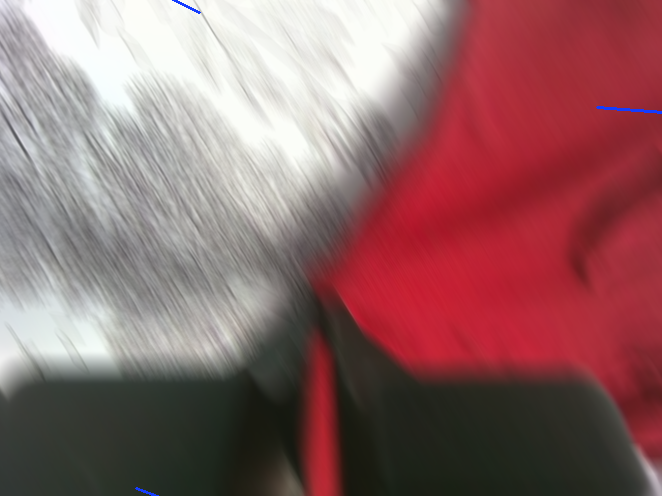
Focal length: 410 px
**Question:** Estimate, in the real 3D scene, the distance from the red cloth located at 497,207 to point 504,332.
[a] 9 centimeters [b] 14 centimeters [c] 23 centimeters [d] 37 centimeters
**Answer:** [a]

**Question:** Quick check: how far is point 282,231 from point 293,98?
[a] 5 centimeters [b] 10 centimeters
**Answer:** [a]

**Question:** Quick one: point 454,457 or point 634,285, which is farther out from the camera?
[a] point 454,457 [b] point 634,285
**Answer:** [b]

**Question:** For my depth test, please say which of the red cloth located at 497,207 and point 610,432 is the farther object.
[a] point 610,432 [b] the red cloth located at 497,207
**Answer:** [b]

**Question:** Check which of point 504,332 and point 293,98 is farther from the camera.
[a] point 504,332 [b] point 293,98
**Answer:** [a]

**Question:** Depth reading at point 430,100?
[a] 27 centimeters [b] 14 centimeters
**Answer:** [b]

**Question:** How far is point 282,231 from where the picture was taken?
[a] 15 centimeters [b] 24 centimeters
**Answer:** [a]

